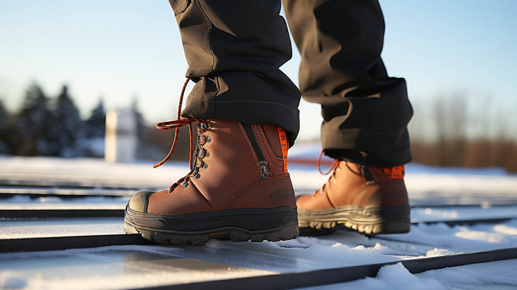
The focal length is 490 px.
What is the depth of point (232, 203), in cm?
81.9
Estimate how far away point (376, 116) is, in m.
1.05
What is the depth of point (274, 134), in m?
0.86
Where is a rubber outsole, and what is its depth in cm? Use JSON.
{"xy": [215, 234], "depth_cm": 80.7}
